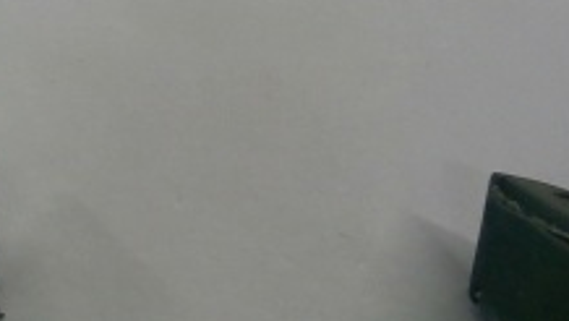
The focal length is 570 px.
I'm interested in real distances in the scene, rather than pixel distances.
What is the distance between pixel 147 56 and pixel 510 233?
83mm

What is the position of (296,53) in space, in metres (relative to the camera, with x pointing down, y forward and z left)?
(-0.025, 0.136, -0.002)

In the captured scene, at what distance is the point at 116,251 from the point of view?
0.108 meters

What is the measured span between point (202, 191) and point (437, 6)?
7.7 cm

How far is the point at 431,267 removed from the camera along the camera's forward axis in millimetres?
118

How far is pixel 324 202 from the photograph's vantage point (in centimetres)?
12.0

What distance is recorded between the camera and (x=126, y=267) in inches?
4.20

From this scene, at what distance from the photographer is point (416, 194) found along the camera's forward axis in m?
0.125

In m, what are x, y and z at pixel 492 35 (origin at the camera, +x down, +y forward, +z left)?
(-0.030, 0.148, -0.049)

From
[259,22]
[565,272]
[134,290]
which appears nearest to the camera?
[565,272]

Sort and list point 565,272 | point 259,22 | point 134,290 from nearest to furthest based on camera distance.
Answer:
point 565,272
point 134,290
point 259,22

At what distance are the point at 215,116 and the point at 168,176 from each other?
18 mm

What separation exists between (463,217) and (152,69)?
74mm

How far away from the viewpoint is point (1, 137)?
0.114 metres

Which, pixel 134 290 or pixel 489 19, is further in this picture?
pixel 489 19

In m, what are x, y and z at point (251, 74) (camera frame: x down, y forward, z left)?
(-0.020, 0.132, 0.008)

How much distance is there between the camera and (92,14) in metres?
0.132

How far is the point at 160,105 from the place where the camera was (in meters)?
0.124

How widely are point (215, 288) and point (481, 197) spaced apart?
5.9 cm

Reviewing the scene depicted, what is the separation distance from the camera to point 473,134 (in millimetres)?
134

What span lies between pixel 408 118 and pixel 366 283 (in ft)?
0.130

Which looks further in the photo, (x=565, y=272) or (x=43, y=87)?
(x=43, y=87)

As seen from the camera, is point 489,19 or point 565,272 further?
point 489,19
